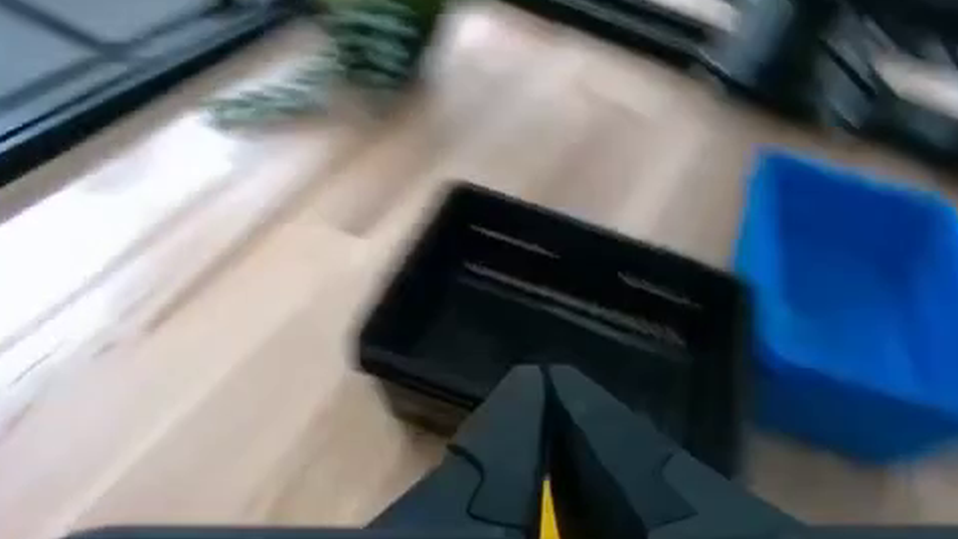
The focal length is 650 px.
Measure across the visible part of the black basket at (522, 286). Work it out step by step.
Actual size: about 16.2 cm
Edge pixels: (380, 297), (749, 352)
Size in pixels = sqrt((749 - 380)^2 + (352 - 297)^2) = 373 px
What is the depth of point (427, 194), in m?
0.411
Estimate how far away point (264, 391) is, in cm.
30.5
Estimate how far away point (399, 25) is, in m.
0.427
